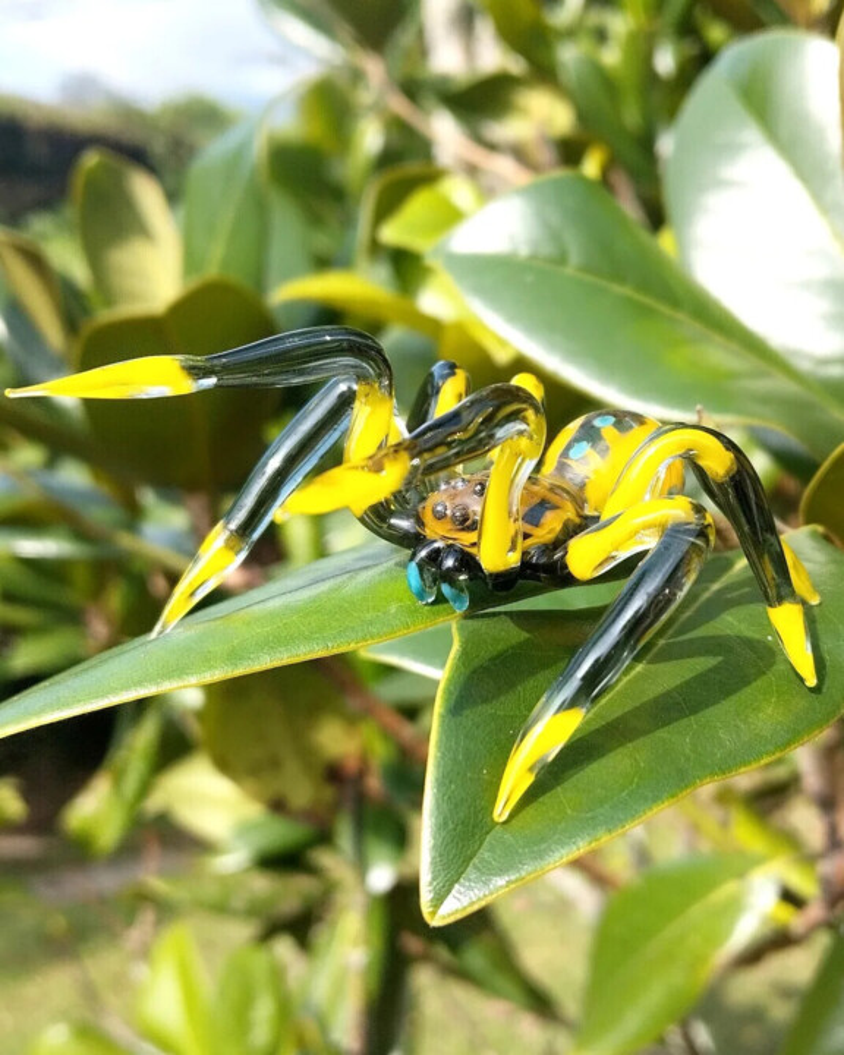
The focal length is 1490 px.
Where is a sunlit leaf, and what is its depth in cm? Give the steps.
Location: (126, 232)
Opposite edges: (97, 150), (154, 306)
Apparent size = √((154 - 97)² + (306 - 150)²) = 166 px
True size ≈ 3.7 cm
Distance = focal length · true size / apparent size = 1490 · 3.7 / 166 = 33.2 cm
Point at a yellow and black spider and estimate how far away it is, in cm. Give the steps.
Location: (488, 503)
Opposite edges: (13, 391), (811, 602)
Apparent size = √((811 - 13)² + (602 - 391)²) = 825 px
True size ≈ 9.2 cm
Distance = focal length · true size / apparent size = 1490 · 9.2 / 825 = 16.6 cm
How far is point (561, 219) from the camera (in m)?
0.234
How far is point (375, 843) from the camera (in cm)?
34.5
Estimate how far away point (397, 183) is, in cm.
32.9
